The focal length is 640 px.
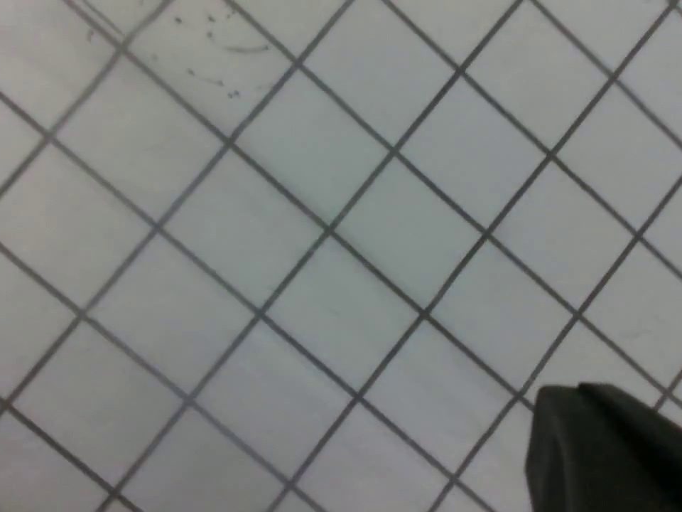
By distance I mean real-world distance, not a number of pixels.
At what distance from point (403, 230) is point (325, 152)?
0.042 m

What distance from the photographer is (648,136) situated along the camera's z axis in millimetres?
261

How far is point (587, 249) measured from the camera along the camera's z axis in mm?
256

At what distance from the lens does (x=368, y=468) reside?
0.240m

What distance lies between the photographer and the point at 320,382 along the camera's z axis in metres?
0.239

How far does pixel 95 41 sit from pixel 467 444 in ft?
0.658

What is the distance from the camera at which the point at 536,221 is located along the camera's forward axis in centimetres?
25.3

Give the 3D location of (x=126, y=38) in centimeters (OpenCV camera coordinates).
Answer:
(-7.6, -7.7, 23.2)

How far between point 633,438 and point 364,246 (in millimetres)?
158

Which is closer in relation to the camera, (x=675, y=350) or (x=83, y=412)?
(x=83, y=412)

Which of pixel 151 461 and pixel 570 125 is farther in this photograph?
pixel 570 125

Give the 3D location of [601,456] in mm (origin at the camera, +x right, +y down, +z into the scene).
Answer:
(36, 27, 88)

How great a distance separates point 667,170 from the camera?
26.2cm

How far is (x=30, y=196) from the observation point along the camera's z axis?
22.7 cm

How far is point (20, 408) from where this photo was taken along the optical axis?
22.4cm

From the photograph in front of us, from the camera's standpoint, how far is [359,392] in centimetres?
24.1

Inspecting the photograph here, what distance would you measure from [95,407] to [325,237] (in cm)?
10.2

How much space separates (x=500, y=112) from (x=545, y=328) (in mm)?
86

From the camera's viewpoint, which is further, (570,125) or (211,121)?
(570,125)

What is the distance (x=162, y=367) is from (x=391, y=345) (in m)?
0.085

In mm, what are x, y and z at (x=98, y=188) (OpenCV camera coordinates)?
(-86, -24, 230)
